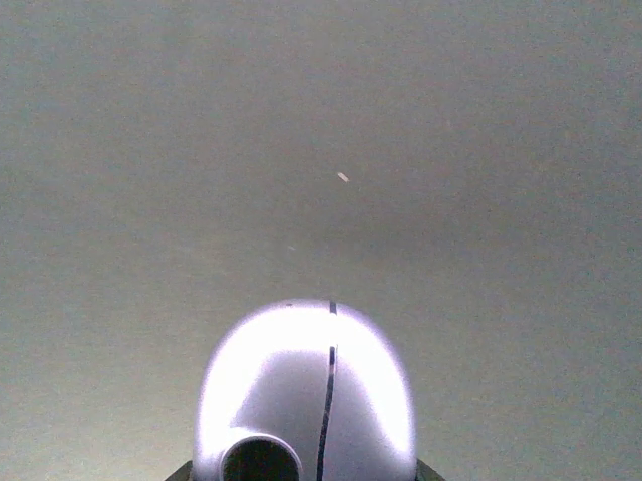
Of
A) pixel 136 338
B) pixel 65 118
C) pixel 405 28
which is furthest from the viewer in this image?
pixel 405 28

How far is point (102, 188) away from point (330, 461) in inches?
8.19

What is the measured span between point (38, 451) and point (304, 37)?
268 millimetres

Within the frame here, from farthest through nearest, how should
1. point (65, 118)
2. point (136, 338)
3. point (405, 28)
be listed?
point (405, 28) > point (65, 118) > point (136, 338)

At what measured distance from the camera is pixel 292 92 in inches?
9.98

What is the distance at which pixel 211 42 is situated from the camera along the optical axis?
25.7cm

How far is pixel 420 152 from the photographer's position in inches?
9.86

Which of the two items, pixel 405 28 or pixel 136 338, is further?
pixel 405 28

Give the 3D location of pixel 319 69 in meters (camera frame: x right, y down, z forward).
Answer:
(-0.001, -0.101, 0.258)

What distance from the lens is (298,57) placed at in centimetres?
25.9

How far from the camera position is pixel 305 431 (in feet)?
0.277

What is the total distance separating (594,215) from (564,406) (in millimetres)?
105

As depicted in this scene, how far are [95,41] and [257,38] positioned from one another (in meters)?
0.098

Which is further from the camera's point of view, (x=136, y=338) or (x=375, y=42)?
(x=375, y=42)

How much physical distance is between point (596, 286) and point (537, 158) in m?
0.077

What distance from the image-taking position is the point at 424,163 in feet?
0.818

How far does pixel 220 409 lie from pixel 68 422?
0.554 feet

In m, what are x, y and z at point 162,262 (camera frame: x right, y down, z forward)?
(-0.086, 0.012, 0.228)

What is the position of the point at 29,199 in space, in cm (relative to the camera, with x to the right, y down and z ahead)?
(-16.3, -2.3, 23.1)

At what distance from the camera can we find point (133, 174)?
237 millimetres

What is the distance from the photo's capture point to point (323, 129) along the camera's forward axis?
9.83 inches

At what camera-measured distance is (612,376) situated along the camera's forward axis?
233 mm
